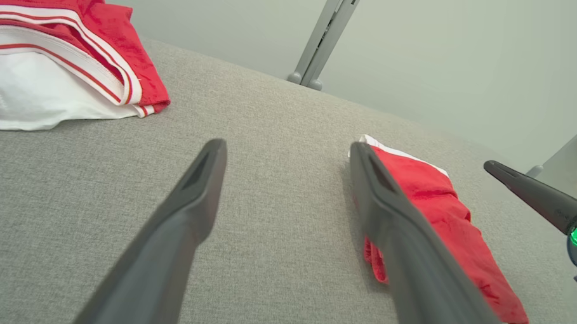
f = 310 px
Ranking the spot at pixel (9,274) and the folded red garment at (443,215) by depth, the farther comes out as the folded red garment at (443,215).
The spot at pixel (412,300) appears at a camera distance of 6.7 cm.
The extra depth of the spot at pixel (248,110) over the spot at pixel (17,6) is 14.5 cm.
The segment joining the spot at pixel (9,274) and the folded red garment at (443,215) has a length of 36.5 cm.
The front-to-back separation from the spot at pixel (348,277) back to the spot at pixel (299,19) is 49.3 cm.
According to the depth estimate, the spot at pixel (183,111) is 33.0 cm from the camera.
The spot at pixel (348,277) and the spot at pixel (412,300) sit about 22.2 cm from each other.
